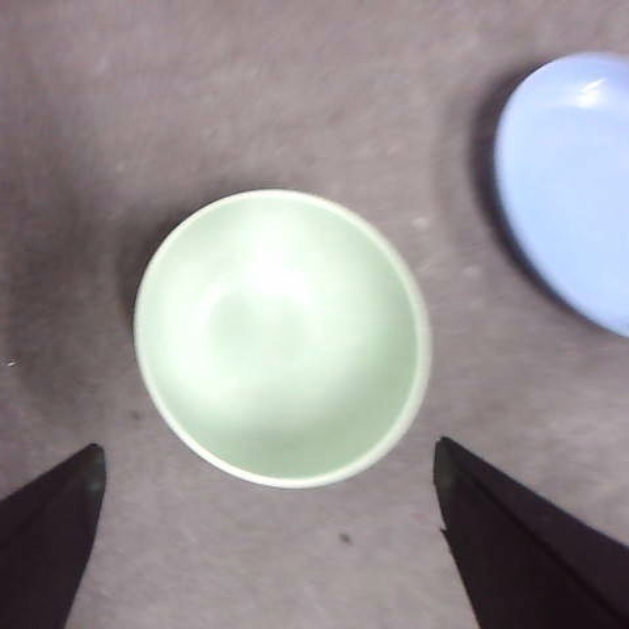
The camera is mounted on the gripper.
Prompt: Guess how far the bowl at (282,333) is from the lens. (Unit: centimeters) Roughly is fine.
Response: ~32 cm

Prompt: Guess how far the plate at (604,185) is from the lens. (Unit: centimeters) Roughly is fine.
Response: ~40 cm

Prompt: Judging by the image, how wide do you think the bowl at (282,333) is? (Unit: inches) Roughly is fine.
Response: ~5 in

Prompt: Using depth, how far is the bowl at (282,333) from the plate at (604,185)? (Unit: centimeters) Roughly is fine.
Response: ~25 cm

